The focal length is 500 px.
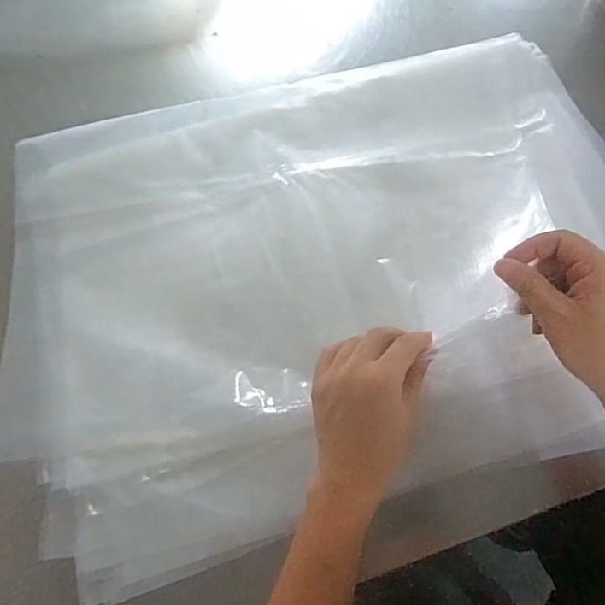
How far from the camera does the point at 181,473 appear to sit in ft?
1.550

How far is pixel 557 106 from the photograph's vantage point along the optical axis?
0.543 metres

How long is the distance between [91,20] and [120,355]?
56.5 cm

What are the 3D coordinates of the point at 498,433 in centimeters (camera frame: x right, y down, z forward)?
(18.0, 12.1, 43.1)

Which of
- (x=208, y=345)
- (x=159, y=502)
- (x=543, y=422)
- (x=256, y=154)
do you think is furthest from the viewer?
(x=256, y=154)

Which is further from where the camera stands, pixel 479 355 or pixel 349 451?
pixel 479 355

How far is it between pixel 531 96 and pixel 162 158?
1.422 feet

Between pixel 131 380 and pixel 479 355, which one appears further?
pixel 131 380

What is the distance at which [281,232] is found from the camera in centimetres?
54.1

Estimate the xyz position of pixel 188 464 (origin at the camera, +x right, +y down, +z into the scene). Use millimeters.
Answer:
(-100, 149, 474)

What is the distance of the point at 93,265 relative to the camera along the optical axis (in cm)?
56.7

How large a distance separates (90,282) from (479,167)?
0.432m

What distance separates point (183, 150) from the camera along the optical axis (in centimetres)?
60.5

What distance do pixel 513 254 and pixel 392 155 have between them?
0.797 feet

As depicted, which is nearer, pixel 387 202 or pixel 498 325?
pixel 498 325

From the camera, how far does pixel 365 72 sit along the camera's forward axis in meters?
0.599

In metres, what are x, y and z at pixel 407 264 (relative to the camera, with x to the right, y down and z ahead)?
(0.109, -0.038, 0.496)

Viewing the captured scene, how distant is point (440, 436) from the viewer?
43.5 cm

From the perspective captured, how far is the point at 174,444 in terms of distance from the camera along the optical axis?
18.93 inches

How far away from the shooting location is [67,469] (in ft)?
1.598

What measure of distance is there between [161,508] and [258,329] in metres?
0.181

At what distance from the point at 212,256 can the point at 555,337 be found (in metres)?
0.351

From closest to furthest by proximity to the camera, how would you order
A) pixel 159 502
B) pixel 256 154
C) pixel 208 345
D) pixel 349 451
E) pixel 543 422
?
pixel 349 451, pixel 543 422, pixel 159 502, pixel 208 345, pixel 256 154
